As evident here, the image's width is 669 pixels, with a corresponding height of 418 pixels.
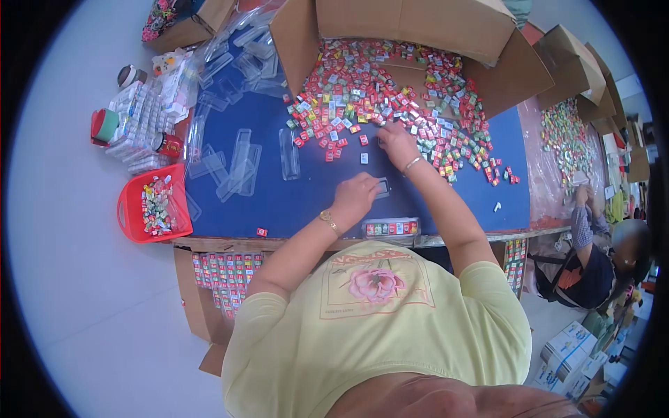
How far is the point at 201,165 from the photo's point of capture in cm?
53.0

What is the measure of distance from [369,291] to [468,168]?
1.520ft

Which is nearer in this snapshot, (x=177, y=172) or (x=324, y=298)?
(x=324, y=298)

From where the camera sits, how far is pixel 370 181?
448 mm

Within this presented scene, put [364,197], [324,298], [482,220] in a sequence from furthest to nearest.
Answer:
[482,220] > [364,197] > [324,298]

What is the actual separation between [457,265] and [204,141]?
722mm

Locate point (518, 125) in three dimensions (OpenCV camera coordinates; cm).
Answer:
(62.1, -29.5, 48.6)

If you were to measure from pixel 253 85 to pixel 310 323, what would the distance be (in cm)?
61.1

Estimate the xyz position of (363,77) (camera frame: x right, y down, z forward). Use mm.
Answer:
(73, -360, 493)

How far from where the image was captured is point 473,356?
149 millimetres

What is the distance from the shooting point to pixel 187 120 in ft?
1.756

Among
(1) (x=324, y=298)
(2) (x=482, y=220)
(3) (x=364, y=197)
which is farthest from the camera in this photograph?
(2) (x=482, y=220)

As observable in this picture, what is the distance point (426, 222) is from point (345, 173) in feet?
0.795

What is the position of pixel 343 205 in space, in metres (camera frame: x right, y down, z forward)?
(0.015, -0.013, 0.417)

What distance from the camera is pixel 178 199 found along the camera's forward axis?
53.5 centimetres

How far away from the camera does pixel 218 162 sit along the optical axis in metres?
0.523

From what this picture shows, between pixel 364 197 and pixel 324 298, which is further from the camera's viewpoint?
pixel 364 197

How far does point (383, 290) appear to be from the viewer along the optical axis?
0.264 m

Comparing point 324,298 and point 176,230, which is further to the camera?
point 176,230

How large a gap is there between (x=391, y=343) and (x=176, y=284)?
982 mm

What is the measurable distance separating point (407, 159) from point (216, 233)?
53.6 cm

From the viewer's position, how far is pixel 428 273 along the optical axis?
0.284m

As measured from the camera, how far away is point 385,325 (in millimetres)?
210
